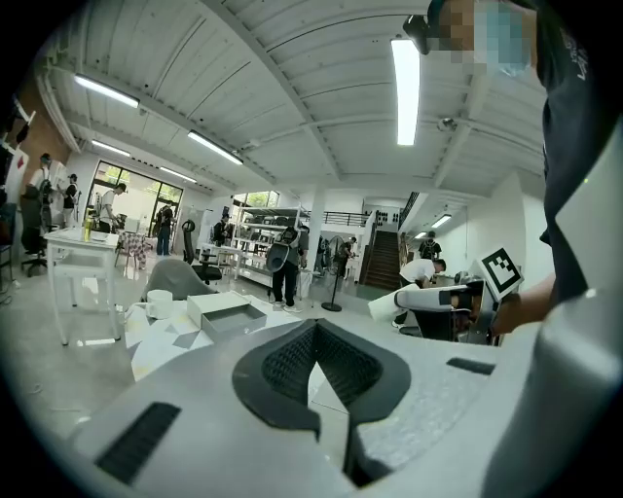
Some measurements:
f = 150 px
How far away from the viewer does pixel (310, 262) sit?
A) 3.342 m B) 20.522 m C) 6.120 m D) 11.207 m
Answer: A) 3.342 m
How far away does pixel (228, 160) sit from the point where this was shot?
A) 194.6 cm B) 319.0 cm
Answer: B) 319.0 cm
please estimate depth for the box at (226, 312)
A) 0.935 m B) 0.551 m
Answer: B) 0.551 m
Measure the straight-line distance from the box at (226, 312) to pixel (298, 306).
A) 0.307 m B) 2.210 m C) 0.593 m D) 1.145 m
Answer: B) 2.210 m
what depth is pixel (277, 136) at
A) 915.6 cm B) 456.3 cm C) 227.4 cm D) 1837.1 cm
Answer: C) 227.4 cm
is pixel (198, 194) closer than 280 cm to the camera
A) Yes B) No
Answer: B) No
